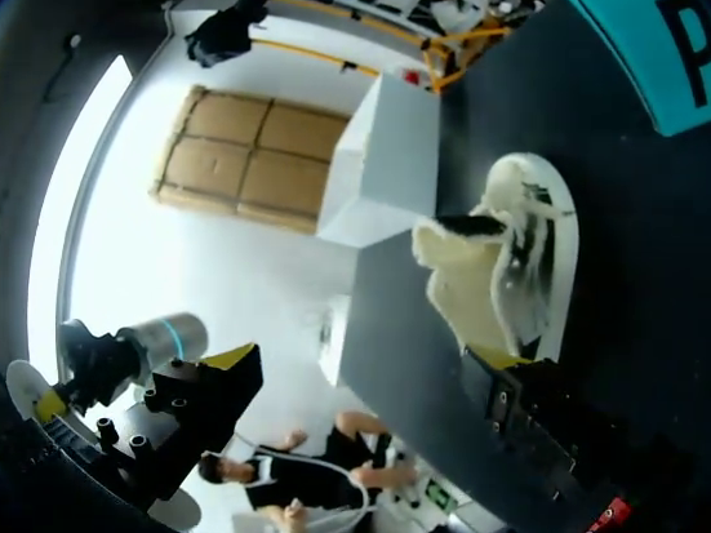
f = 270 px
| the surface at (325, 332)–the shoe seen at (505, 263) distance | 1473 millimeters. |
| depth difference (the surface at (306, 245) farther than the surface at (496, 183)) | 1392 millimeters. |
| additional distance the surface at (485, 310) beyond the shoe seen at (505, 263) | 69 millimeters. |
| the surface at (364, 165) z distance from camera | 413 millimeters. |
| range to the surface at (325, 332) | 1564 millimeters. |
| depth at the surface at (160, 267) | 1354 millimeters. |
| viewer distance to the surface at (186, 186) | 1308 millimeters. |
